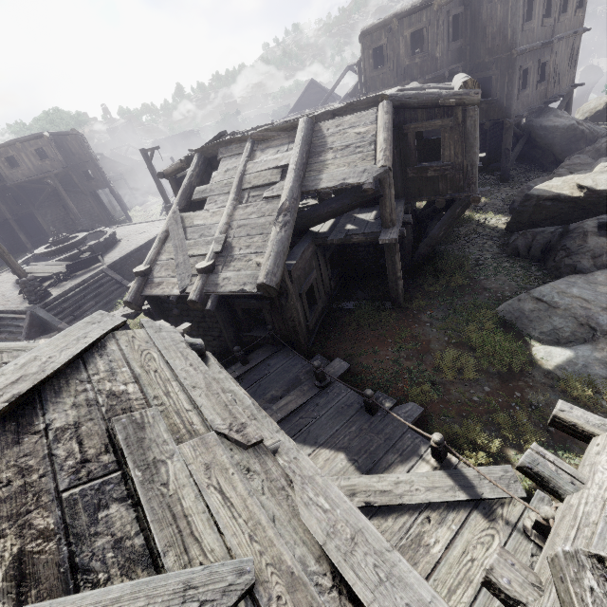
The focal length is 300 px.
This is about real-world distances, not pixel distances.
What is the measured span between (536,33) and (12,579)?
23.8 m

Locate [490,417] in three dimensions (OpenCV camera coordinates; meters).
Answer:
(3.85, 2.35, 6.24)

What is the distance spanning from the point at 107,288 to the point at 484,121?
21.8 m

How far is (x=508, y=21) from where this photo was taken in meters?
13.8

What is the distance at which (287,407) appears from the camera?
7.14 metres

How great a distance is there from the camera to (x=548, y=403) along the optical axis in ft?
20.5

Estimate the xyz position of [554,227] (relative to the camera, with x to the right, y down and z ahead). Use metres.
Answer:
(8.29, -2.52, 10.03)

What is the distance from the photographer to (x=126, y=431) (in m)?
2.57

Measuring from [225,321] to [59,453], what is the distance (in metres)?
6.81

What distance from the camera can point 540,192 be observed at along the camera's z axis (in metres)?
10.7

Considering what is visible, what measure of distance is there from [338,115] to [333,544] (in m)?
12.8

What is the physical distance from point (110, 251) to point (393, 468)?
2025 centimetres

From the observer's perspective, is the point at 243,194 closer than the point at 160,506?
No

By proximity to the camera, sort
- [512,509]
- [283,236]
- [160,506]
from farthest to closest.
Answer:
[283,236] > [512,509] > [160,506]

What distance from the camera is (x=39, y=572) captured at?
1753mm

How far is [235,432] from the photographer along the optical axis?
3012 mm

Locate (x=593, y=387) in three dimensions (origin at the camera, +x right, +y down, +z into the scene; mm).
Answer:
(5933, 1719, 6215)

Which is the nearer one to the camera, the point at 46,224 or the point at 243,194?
the point at 243,194

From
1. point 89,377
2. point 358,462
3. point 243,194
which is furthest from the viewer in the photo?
point 243,194

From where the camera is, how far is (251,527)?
7.49 feet

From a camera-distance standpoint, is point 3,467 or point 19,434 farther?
point 19,434

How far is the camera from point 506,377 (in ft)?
22.9

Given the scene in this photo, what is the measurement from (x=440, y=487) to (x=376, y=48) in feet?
68.2
